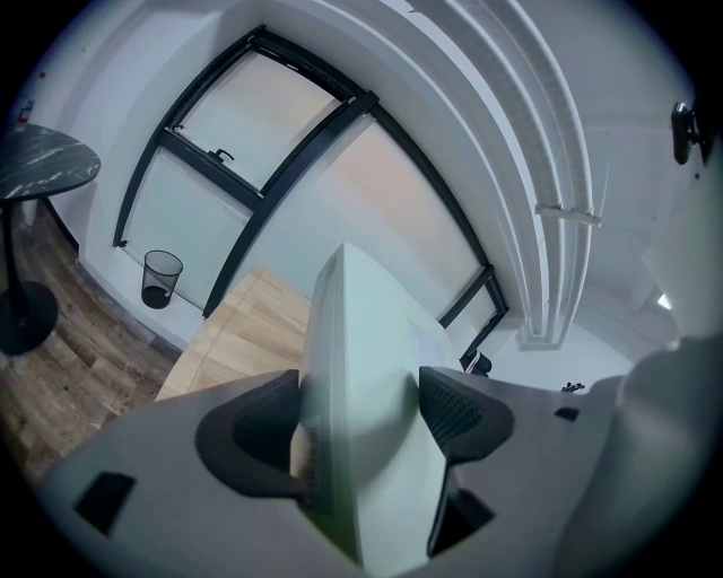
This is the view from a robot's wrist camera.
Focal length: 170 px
For this photo, is pixel (214, 321) or pixel (285, 184) closer to the camera? Answer: Pixel (214, 321)
Could you tell me how far apart pixel (214, 321) and pixel (430, 239) really are? Answer: 1231 mm
Is the gap between the camera and pixel (430, 239) smaller than 2100 mm? (yes/no) Answer: Yes
